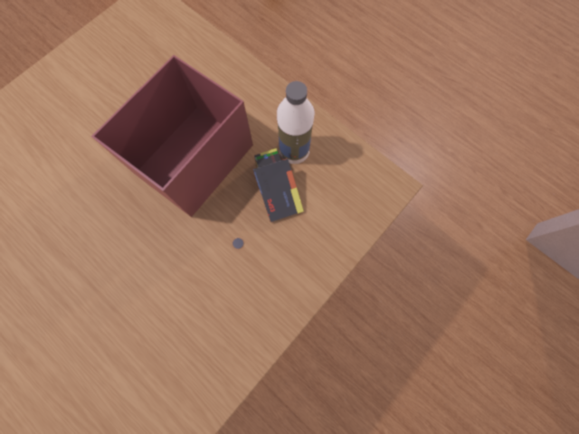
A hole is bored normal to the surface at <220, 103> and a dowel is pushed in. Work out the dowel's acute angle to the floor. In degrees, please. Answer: 0
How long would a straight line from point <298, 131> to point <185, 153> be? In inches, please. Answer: 9.5
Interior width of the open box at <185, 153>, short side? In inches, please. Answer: 5.3
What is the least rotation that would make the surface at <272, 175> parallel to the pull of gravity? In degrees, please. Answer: 61
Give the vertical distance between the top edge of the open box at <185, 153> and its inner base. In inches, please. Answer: 5.3
